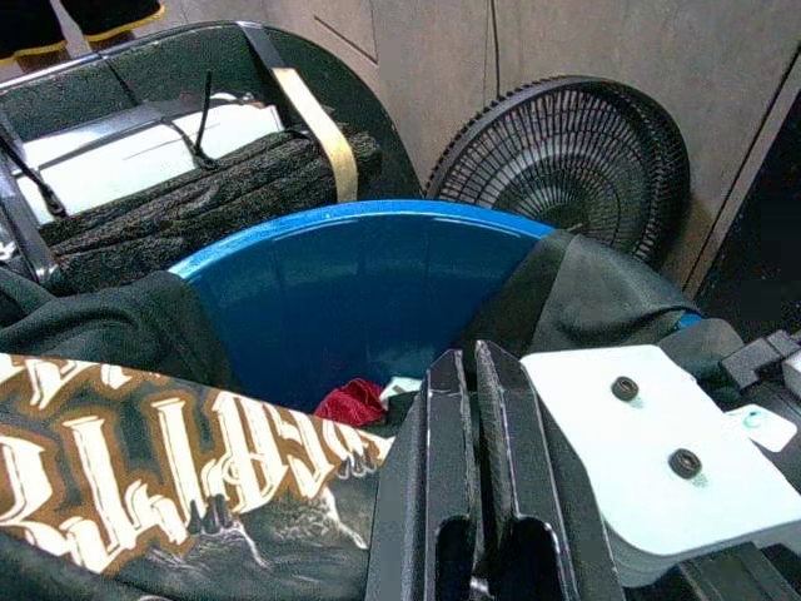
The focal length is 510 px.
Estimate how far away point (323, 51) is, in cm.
38.8
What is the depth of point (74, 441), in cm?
16.6
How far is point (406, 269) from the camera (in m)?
0.31
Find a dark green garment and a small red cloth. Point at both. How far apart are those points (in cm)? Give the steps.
Dark green garment: pixel (590, 296), depth ≈ 25.5 cm
Small red cloth: pixel (352, 401), depth ≈ 35.2 cm
Difference across the image ≈ 14.7 cm
Depth difference = 35.2 - 25.5 = 9.7 cm
Total distance = √(difference across the image² + depth difference²) = √(14.7² + 9.7²) = 17.6 cm
